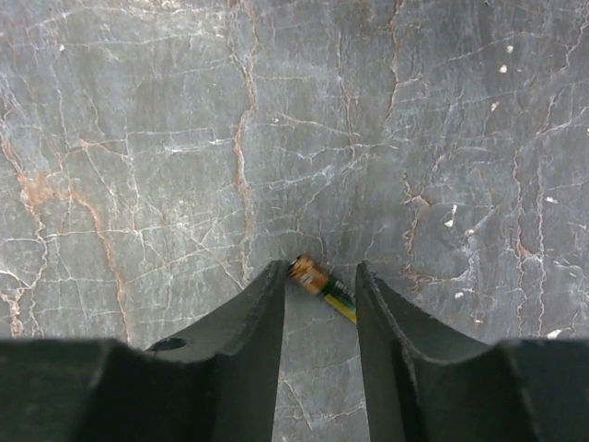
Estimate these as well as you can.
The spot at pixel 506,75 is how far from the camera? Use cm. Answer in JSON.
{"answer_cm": 14.2}
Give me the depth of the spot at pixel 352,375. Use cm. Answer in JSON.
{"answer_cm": 16.6}
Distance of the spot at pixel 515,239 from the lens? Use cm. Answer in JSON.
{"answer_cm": 15.6}
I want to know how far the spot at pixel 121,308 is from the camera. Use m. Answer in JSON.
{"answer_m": 0.155}
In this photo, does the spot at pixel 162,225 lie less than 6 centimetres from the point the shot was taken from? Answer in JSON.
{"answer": false}
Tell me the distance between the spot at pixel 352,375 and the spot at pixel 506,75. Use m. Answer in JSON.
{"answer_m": 0.134}
